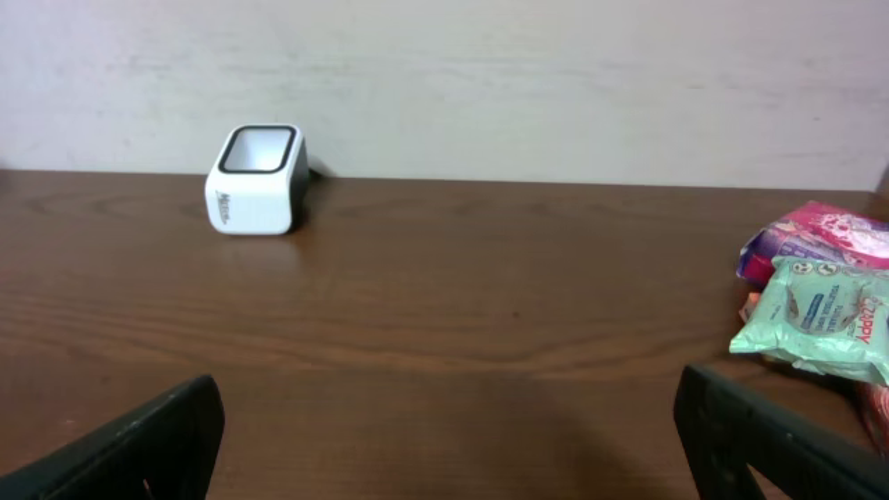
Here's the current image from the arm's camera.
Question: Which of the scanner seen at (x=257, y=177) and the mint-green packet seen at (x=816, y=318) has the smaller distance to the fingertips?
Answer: the mint-green packet

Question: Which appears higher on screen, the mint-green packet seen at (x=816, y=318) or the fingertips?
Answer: the mint-green packet seen at (x=816, y=318)

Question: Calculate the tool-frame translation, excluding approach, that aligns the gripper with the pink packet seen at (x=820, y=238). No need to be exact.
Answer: 33 cm right and 8 cm down

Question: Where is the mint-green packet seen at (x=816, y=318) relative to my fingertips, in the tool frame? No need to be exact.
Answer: 26 cm right, 10 cm down and 19 cm forward

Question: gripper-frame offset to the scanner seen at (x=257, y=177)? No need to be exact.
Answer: 19 cm left, 5 cm down and 38 cm forward

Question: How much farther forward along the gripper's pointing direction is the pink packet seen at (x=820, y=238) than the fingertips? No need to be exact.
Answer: ~29 cm

